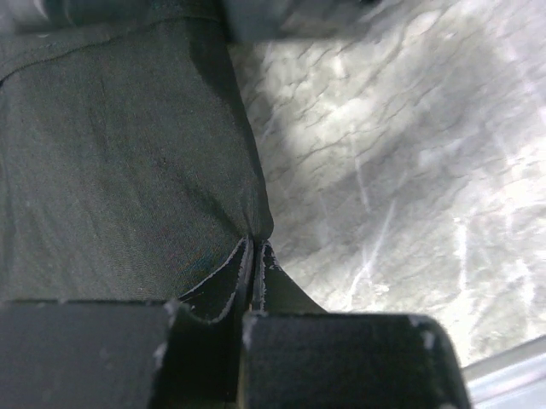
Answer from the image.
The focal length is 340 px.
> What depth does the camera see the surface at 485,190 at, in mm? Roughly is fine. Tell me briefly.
174 mm.
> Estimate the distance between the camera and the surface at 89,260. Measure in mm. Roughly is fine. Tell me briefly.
Looks like 198 mm.
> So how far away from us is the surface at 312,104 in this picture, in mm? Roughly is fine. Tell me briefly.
Depth: 170 mm.
